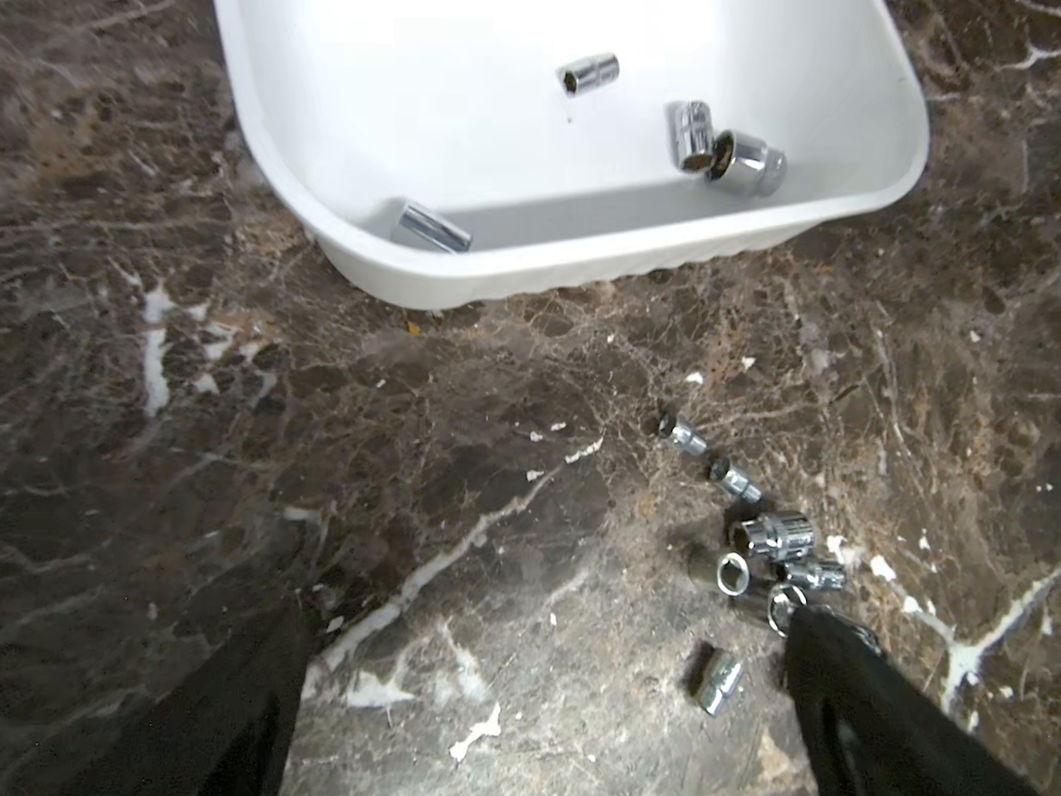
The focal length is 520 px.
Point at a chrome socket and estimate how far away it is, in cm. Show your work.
Pixel: (748, 166)
Opposite edges: (712, 155), (785, 177)
Apparent span = √((785 - 712)² + (177 - 155)²) = 76 px
True span ≈ 3.3 cm
Depth = focal length · true span / apparent span = 520 · 3.3 / 76 = 22.6 cm
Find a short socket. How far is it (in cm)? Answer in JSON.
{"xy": [723, 670], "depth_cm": 18.1}
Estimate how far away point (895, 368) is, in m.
0.256
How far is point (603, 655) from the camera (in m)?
0.178
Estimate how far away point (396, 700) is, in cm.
15.7
